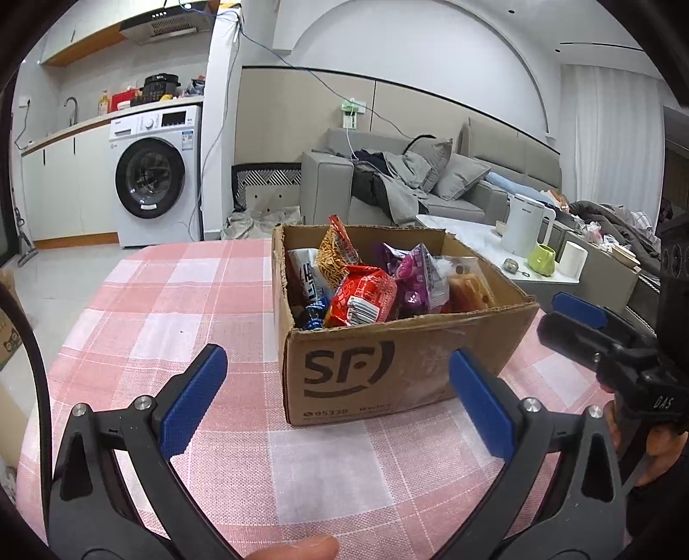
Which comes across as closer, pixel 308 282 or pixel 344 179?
pixel 308 282

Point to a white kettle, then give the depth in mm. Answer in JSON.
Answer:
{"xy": [523, 224], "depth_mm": 1023}

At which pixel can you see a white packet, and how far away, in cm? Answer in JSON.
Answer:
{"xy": [304, 276], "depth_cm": 30.9}

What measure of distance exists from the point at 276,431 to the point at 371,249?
265 millimetres

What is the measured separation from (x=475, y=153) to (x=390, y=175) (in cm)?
156.6

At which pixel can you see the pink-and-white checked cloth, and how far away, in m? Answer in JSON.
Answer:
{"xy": [181, 302], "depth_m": 0.384}

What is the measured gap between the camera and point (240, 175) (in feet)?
7.924

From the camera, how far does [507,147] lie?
2.690 m

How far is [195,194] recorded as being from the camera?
181.9 cm

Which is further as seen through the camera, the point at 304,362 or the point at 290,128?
the point at 290,128

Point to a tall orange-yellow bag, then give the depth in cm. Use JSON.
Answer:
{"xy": [336, 254], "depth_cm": 27.5}

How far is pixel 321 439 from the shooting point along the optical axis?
0.221m

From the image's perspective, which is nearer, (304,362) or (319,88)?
(304,362)

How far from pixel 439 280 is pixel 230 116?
2.354 metres

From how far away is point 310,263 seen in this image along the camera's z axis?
303 mm

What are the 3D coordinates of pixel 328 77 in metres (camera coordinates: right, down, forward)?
(-0.088, -2.007, 2.180)

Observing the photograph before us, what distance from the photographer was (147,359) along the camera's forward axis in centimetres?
26.7

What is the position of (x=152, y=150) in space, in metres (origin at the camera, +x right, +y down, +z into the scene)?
(-1.412, -0.944, 1.505)

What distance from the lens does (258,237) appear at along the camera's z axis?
2.145 m

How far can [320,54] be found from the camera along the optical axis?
2073mm

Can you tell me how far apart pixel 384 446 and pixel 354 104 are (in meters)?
2.786
